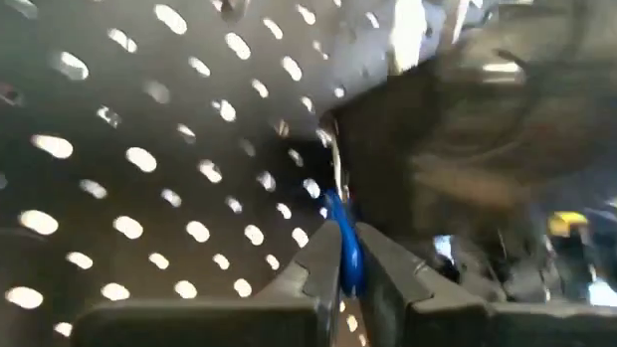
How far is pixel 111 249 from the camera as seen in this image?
0.421ft

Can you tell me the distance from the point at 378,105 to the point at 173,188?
0.127 m

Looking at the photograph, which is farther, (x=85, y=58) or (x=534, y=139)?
(x=534, y=139)

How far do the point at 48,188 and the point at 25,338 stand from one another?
0.055 metres

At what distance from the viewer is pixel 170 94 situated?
0.442 ft

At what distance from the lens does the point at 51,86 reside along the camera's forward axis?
0.362ft

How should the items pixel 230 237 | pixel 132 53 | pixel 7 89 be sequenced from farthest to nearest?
pixel 230 237
pixel 132 53
pixel 7 89

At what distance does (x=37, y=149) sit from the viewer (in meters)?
0.110

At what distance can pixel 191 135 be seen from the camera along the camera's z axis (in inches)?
5.60

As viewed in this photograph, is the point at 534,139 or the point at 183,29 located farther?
the point at 534,139

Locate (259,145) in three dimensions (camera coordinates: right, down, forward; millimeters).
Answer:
(-25, -14, 163)

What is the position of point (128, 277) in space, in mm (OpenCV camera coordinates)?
(-75, 44, 133)

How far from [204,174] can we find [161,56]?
52mm

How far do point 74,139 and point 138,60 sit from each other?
0.126 ft

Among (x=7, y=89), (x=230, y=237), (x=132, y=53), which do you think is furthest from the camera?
(x=230, y=237)

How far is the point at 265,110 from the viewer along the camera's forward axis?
0.536 ft

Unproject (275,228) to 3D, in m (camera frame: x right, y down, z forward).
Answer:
(-0.018, 0.030, 0.176)

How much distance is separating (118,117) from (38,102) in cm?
2.4

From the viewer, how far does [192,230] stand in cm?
14.8

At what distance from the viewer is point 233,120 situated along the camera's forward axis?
15.4cm

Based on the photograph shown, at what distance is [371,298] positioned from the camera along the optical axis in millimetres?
78

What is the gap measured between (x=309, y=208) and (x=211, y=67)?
9.3 centimetres

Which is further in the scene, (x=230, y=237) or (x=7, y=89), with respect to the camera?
(x=230, y=237)
